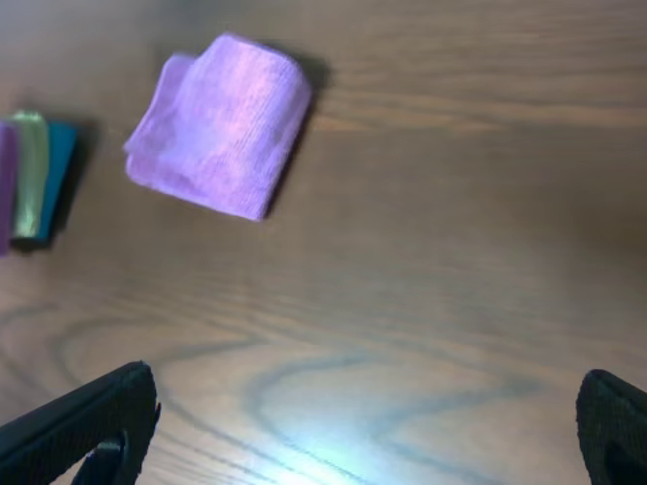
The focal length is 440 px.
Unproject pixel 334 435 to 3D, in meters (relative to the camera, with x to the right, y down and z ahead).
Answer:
(0.008, 0.133, 0.300)

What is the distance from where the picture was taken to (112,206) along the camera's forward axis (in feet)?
1.451

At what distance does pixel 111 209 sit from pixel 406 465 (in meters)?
0.353

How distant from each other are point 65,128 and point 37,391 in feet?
0.854

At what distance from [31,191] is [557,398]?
477 millimetres

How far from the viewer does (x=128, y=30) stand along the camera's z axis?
1.699 ft

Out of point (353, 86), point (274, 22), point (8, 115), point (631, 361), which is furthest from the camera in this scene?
point (8, 115)

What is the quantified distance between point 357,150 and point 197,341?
20.3 cm

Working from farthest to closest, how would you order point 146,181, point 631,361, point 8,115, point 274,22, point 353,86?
point 8,115 > point 274,22 > point 146,181 > point 353,86 > point 631,361

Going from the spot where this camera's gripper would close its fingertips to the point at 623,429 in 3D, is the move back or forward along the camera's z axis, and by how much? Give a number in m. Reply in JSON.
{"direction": "back", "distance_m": 0.021}

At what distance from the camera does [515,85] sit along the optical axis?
12.82 inches

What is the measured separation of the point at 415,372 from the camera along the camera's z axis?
0.292 m

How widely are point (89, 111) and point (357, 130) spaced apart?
31.7cm

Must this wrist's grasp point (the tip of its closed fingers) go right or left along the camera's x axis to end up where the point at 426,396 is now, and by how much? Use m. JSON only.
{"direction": "right", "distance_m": 0.060}

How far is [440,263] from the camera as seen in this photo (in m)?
0.308

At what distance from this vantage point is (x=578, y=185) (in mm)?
287

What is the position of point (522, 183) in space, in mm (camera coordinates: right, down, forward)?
(143, -42, 302)

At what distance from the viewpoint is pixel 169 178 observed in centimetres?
40.0

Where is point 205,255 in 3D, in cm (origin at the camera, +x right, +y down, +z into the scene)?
(-10.0, 1.1, 38.5)

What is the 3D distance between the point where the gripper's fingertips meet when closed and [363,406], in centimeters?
21.9

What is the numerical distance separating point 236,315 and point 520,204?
233 mm

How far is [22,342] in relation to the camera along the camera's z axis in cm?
43.2

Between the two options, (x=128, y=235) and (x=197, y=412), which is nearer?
(x=197, y=412)

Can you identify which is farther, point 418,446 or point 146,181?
point 146,181

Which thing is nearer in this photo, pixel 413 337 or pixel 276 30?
pixel 413 337

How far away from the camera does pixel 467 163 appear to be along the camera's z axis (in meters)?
0.322

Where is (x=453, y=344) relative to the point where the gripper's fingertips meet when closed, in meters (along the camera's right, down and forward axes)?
(0.079, 0.034, 0.194)
